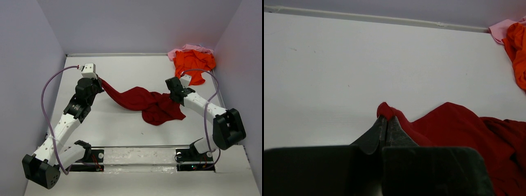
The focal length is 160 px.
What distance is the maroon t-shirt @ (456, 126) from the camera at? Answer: The camera is 40 cm from the maroon t-shirt @ (456, 126).
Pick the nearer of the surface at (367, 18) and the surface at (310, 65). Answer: The surface at (310, 65) is in front.
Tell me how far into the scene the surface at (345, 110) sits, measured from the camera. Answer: The camera is 40 cm from the surface at (345, 110).
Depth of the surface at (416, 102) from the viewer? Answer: About 44 cm from the camera.
